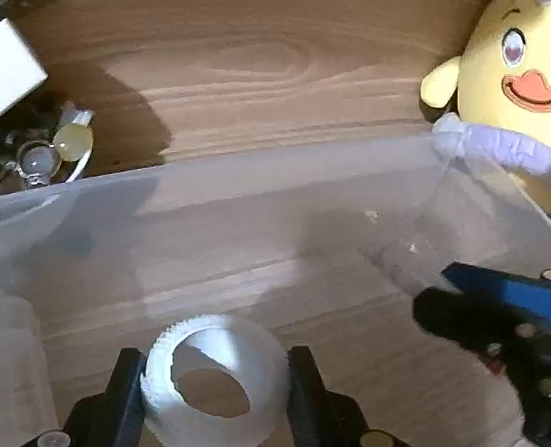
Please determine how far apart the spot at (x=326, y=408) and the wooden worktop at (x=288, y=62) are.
258 millimetres
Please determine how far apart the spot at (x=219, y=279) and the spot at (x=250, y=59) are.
152 millimetres
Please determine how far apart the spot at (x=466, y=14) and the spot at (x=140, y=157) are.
301 millimetres
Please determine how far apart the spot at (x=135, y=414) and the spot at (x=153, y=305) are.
116 millimetres
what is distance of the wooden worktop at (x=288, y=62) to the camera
295 millimetres
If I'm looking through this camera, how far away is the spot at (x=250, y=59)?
279 millimetres
